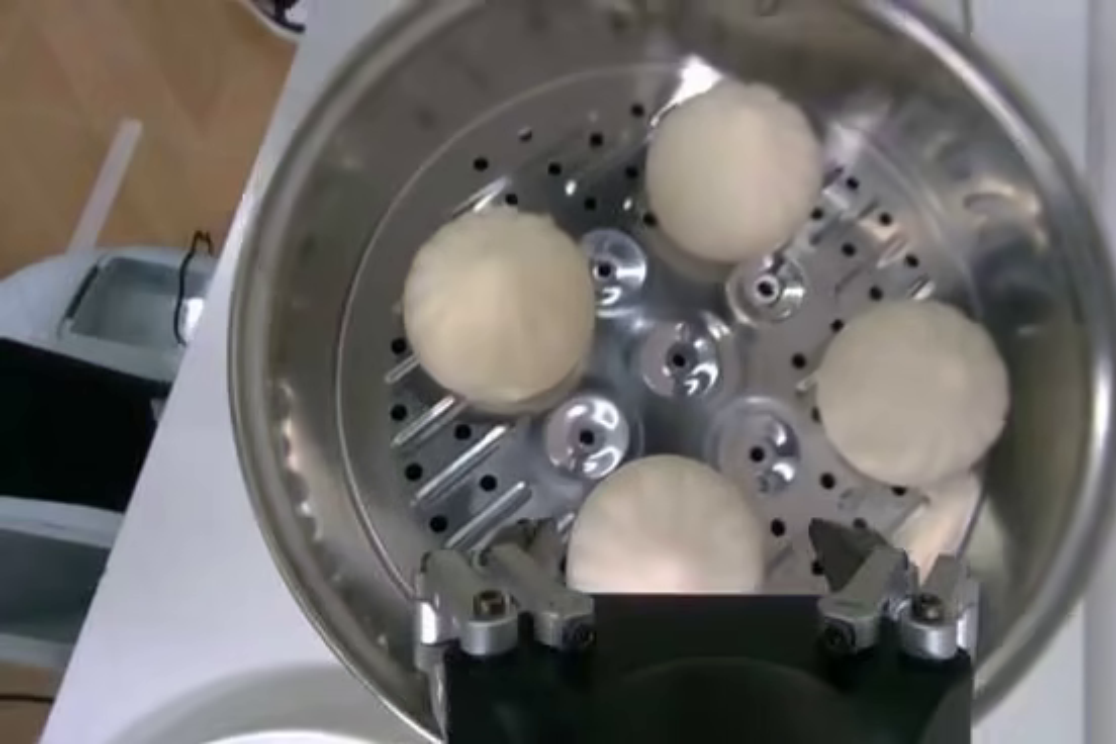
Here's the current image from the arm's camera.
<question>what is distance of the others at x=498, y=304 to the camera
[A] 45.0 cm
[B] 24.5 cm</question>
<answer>B</answer>
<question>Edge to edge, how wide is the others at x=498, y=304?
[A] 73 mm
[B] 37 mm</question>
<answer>A</answer>
